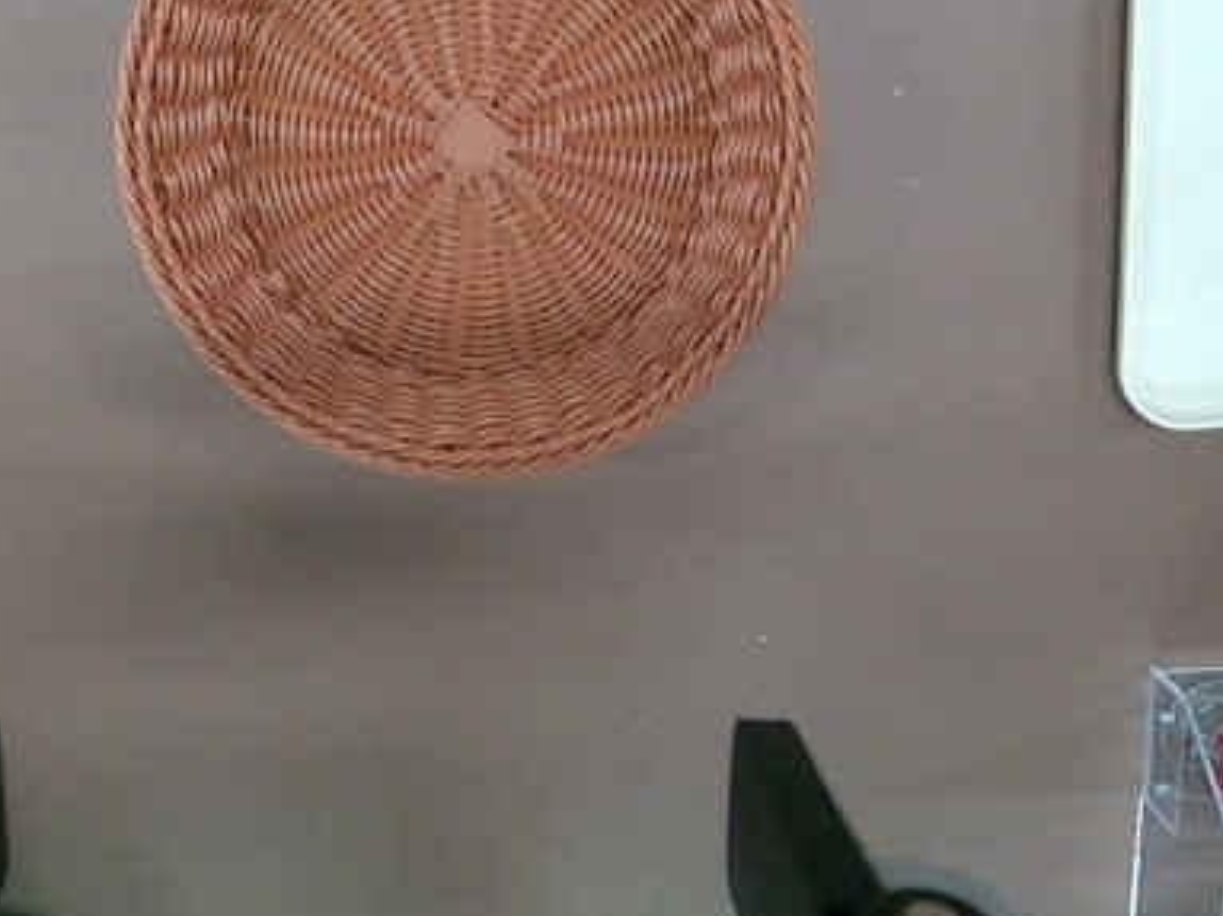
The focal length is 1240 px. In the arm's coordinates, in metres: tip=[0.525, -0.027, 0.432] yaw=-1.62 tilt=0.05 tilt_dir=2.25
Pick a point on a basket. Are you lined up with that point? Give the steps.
Basket: at (470, 78)
Going straight down, the gripper lands at: (471, 275)
Offset right in the image ≈ 0.001 m
Offset up in the image ≈ 0.089 m
Image right, in the arm's axes = (cos(yaw), sin(yaw)) = (cos(-1.62), sin(-1.62)) = (-0.049, -0.999)
Image up, in the arm's axes = (-sin(yaw), cos(yaw)) = (0.999, -0.049)
Move = offset right × image right + offset up × image up = 0.001 × (-0.049, -0.999) + 0.089 × (0.999, -0.049) = (0.089, -0.005) m
Goal = tip + move = (0.525, -0.027) + (0.089, -0.005) = (0.614, -0.032) m
Length of the move = √(0.089² + (-0.005)²) = 0.089 m
Lined up (within 0.02 m)? 0.089 ≥ 0.02, so no
